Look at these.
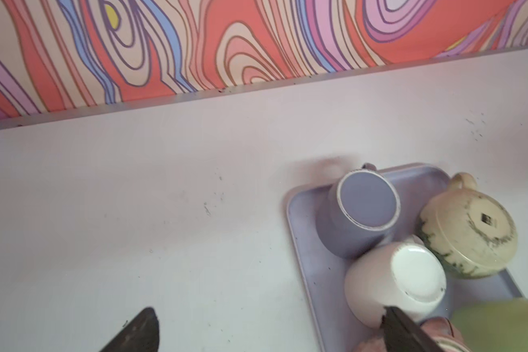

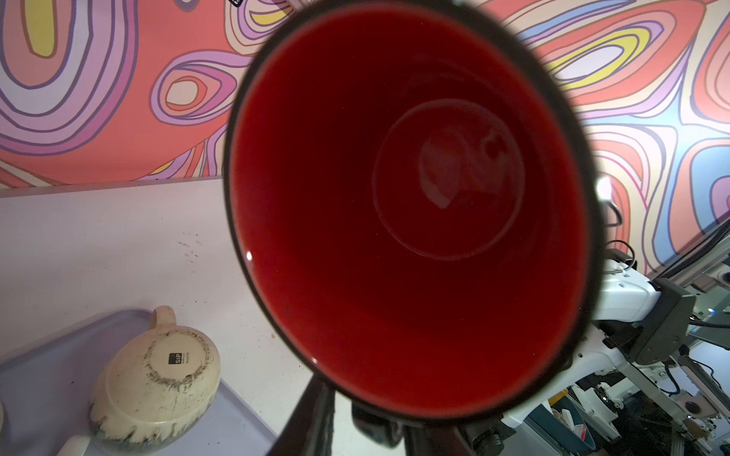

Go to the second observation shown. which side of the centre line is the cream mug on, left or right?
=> left
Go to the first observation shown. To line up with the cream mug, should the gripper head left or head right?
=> right
